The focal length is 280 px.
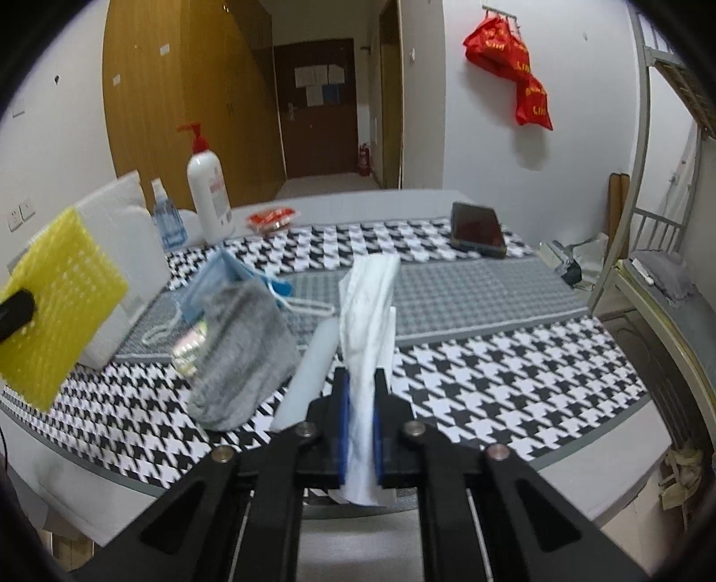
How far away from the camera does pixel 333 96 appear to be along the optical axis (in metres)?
2.831

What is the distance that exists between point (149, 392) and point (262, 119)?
3015 millimetres

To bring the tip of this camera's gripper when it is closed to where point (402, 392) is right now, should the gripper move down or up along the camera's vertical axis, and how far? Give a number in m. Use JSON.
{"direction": "down", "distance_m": 0.025}

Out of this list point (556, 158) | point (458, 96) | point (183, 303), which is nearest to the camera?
point (183, 303)

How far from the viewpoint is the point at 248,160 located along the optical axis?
1.985 metres

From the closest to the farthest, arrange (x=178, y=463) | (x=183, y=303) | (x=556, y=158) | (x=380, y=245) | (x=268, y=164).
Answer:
(x=178, y=463) → (x=183, y=303) → (x=380, y=245) → (x=556, y=158) → (x=268, y=164)

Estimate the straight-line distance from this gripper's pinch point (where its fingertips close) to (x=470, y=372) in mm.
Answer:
107

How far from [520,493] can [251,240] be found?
1.367 ft

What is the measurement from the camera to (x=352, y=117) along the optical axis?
3.057 meters

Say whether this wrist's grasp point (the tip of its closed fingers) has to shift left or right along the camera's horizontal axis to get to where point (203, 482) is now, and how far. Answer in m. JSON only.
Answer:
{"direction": "left", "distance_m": 0.042}

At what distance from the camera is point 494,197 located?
1.268 meters

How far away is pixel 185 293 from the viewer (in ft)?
0.768

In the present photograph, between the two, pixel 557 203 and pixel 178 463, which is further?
pixel 557 203

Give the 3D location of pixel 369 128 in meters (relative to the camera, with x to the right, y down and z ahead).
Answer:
(0.147, -2.390, 3.172)

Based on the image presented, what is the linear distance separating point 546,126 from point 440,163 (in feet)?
2.106

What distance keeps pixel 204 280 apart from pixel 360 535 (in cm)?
26.2

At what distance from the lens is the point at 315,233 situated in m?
0.384

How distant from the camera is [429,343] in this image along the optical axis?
8.61 inches

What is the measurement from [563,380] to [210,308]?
29.1 cm

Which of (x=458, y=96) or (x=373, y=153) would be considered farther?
(x=373, y=153)

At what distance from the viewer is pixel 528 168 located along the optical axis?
1.152 metres

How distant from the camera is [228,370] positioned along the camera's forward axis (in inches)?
6.53

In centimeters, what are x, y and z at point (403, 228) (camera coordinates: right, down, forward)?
(6.5, -11.0, 38.3)

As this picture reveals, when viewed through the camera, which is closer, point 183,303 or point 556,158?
point 183,303

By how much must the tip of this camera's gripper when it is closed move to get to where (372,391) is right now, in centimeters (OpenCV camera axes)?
(0.4, -0.4, -2.9)

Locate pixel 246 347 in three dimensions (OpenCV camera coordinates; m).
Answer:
(-0.079, 0.030, 0.180)

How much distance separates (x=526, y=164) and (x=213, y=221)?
1.507 meters
